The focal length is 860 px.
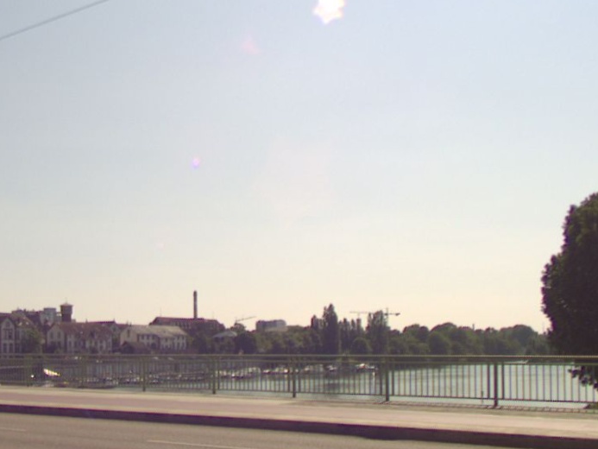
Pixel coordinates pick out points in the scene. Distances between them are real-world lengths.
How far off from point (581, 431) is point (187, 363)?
11.6 metres

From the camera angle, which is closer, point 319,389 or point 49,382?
point 319,389

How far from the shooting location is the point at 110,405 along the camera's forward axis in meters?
19.6

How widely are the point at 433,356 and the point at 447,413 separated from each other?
257cm

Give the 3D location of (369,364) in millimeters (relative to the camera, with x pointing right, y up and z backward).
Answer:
(1624, -3250, -21019)

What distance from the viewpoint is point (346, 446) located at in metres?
13.5

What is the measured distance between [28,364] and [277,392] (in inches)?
362

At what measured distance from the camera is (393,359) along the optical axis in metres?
20.7

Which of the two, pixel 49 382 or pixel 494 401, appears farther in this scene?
pixel 49 382

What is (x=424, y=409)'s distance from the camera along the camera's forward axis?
1862 cm

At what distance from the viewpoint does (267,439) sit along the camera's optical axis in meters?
14.2

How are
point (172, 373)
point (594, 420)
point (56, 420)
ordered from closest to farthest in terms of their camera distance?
point (594, 420) → point (56, 420) → point (172, 373)

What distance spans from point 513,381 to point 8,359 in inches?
623

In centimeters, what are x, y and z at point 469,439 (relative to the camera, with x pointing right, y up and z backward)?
(267, -336, -1438)

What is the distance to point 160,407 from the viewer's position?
62.8 ft

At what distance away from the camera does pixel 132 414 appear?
17.7m

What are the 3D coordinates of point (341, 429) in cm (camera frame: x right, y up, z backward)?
(74, -351, -1542)

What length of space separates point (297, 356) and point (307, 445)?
8.16 meters

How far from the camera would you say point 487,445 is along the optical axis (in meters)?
14.2

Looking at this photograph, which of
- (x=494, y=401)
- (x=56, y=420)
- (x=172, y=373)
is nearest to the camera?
(x=56, y=420)

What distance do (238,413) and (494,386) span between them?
5.67m

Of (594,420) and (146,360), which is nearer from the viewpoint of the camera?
(594,420)

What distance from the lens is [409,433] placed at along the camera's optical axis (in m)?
14.8
